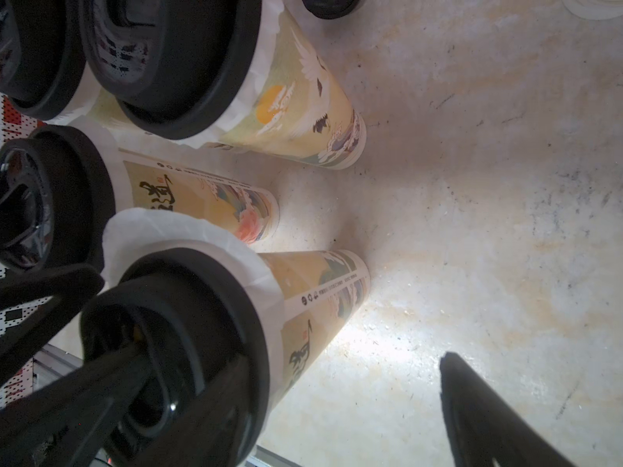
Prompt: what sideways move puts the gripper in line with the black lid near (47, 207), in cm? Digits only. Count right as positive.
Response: -15.4

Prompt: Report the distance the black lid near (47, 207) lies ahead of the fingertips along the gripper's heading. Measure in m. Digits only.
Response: 0.062

